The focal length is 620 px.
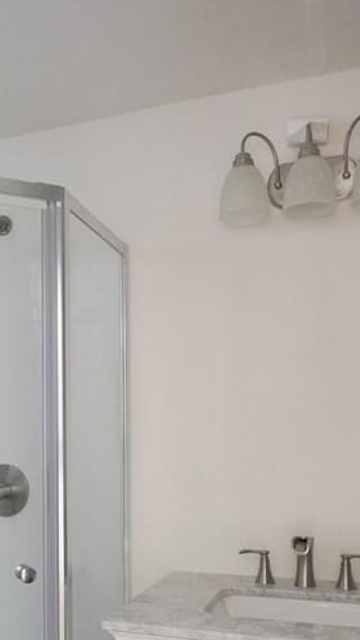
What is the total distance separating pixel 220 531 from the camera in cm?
184

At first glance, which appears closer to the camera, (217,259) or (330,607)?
(330,607)

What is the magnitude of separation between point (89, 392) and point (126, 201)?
728 mm

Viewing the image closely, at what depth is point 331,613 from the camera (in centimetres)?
154

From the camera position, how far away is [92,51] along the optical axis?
1.85 metres

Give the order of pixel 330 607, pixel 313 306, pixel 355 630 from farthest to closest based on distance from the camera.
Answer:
pixel 313 306
pixel 330 607
pixel 355 630

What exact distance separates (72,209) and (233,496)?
0.95 m

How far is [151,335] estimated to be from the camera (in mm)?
2033

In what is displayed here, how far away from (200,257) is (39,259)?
1.96ft

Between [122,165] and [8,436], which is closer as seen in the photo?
[8,436]

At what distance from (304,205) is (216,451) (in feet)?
2.46

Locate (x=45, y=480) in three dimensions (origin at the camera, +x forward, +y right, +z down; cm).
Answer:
(151, -35, 42)

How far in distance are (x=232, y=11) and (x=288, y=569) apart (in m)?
1.49

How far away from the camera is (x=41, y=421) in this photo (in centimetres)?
155

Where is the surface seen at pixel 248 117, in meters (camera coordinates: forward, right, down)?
(2.08, 0.20, -0.59)

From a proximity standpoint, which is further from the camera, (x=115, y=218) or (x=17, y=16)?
(x=115, y=218)

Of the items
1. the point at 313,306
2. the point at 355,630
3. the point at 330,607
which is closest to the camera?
the point at 355,630

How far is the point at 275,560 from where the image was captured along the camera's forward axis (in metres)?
1.77

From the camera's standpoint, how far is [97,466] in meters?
1.73

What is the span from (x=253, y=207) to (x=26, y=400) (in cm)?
84

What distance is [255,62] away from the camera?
195 cm

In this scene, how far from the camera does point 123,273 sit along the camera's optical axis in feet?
6.84

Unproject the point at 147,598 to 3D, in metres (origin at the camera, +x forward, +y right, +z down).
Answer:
(1.47, -0.08, 0.71)
